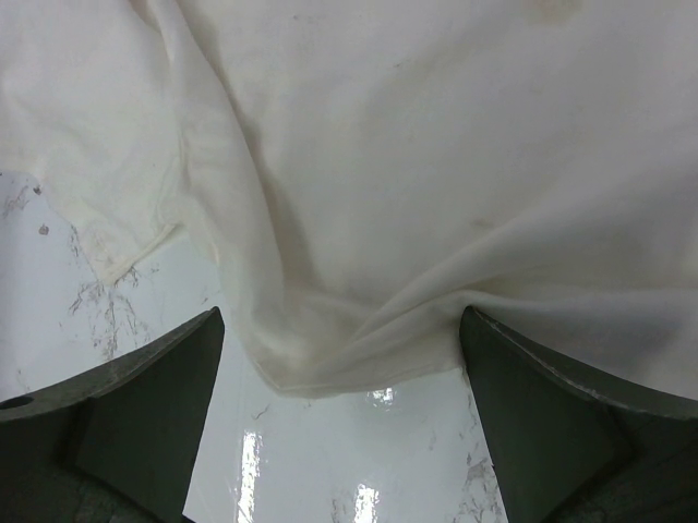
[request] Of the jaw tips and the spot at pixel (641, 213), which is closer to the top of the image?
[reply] the spot at pixel (641, 213)
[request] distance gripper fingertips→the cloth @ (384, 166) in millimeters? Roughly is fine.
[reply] 60 millimetres
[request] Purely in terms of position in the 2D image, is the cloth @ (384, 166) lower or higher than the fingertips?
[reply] higher
